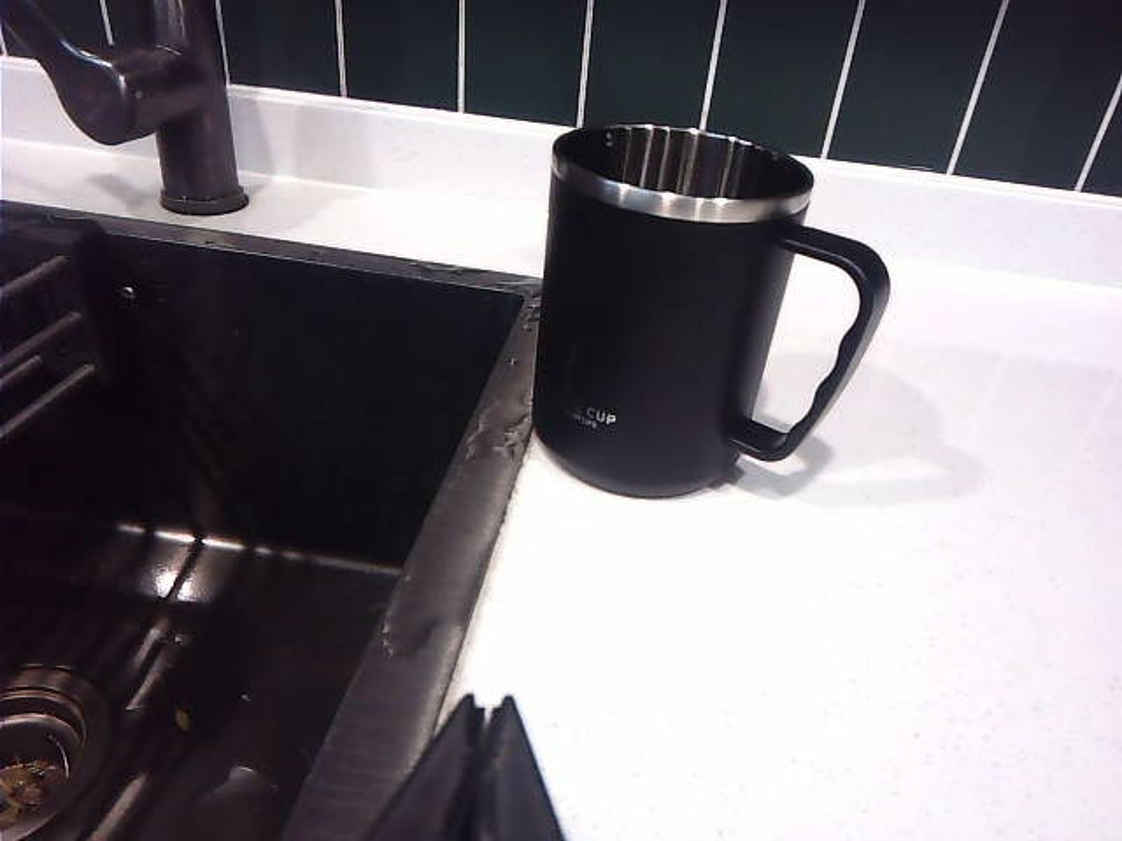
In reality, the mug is 11 cm wide.
